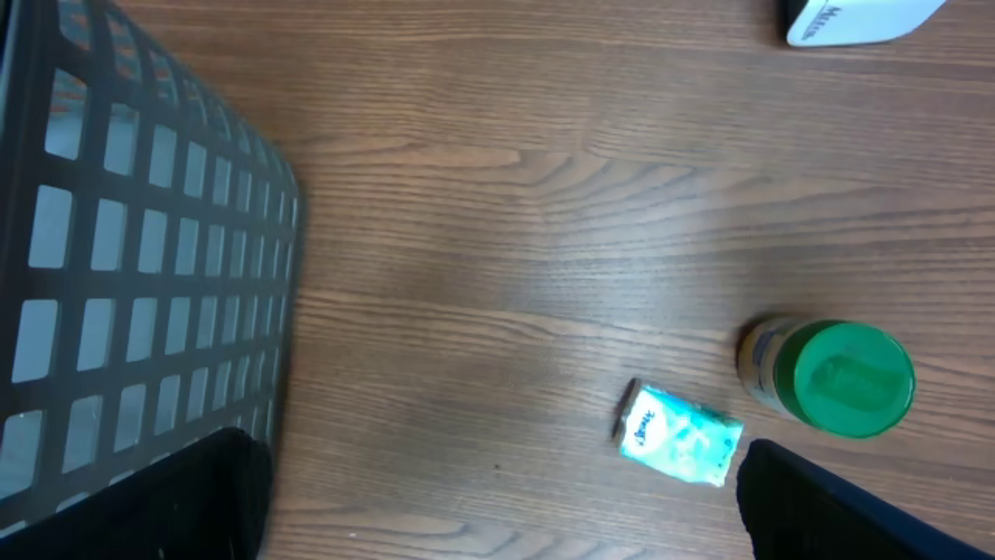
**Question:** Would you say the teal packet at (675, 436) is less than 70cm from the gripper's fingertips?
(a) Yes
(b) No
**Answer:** a

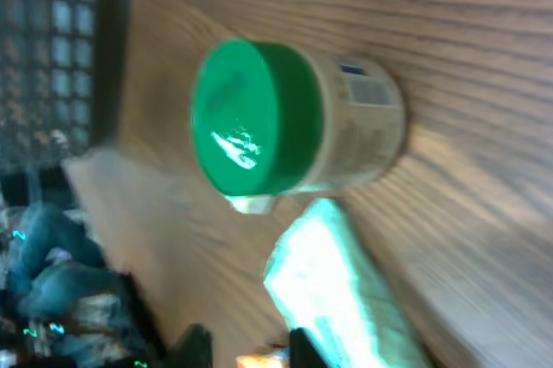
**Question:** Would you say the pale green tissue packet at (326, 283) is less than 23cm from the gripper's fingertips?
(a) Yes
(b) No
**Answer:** a

